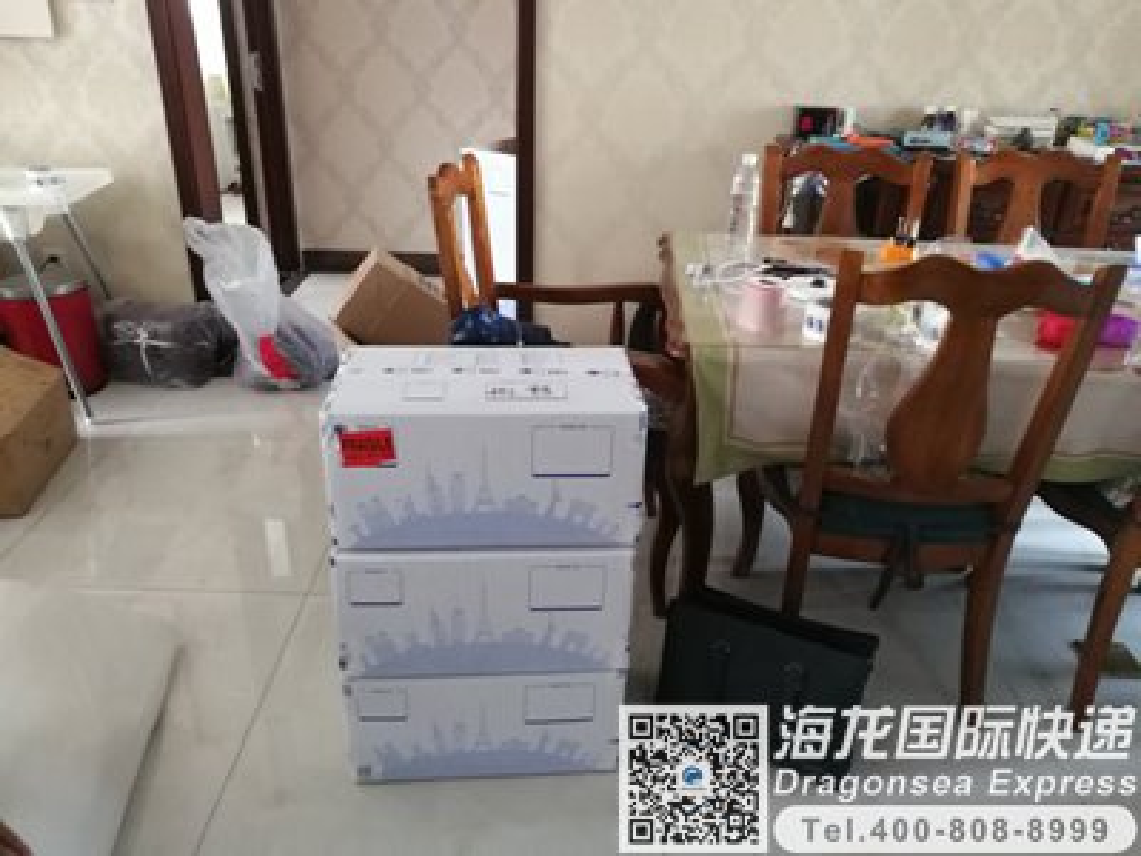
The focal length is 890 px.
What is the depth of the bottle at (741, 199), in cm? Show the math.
Opposite edges: (747, 152), (741, 258)
Actual size ≈ 25.7 cm
Size in the image = √((747 − 741)² + (258 − 152)²) = 106 px
Distance = focal length × actual size ÷ size in the image = 890 × 25.7 ÷ 106 = 215.8 cm
